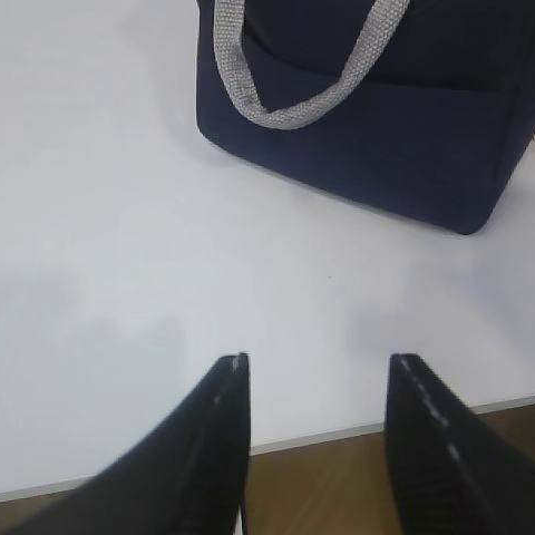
Question: Tell me how far the end effector's fingertips are from the grey webbing handle. Round it. Say it as you would aloud.
Answer: Nineteen centimetres.

Question: Give me the side offset to the lunch bag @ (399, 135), measured from the fingertips. Round it. Say it as you would aloud.
Answer: Right: five centimetres.

Question: Question for the scene: gripper goes 13 centimetres ahead in its facing direction — is the lunch bag still beyond it? Yes or no?
Answer: Yes.

Question: Do the fingers need to come up or go down in the wrist cam's view to aim at the lunch bag?
Answer: Up.

